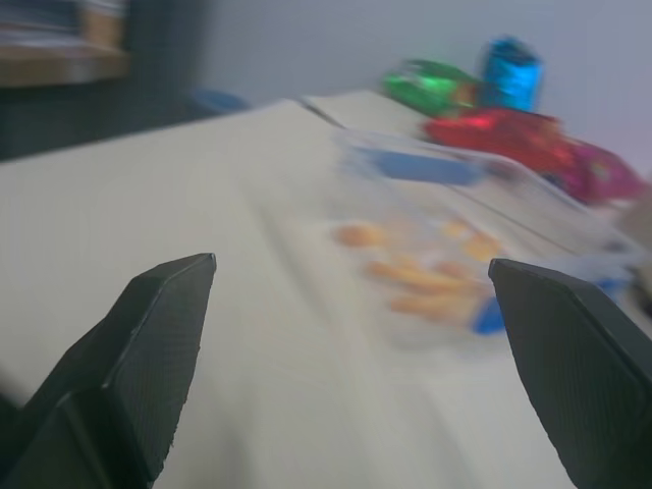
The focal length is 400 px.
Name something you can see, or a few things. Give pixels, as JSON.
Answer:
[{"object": "container", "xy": [439, 265]}]

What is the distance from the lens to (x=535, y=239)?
34.6 cm

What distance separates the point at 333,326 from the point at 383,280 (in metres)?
0.055

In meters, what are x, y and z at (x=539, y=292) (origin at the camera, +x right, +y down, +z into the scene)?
(0.043, 0.009, 0.080)

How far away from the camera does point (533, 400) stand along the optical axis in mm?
79

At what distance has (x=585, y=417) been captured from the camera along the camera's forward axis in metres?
0.066

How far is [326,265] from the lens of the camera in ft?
0.806

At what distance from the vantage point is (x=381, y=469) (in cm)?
15.2

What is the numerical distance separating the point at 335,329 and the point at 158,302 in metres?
0.144

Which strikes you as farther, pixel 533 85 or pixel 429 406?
pixel 533 85

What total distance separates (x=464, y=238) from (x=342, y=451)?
20.8 centimetres

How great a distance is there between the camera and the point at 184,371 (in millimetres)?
79

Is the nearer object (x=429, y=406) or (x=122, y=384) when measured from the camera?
(x=122, y=384)

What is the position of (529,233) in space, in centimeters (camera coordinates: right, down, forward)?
(17.8, -1.1, 35.1)

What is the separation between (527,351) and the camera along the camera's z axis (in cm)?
8.2

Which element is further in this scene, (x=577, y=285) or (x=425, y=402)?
(x=425, y=402)

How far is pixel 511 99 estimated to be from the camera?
2.098 ft
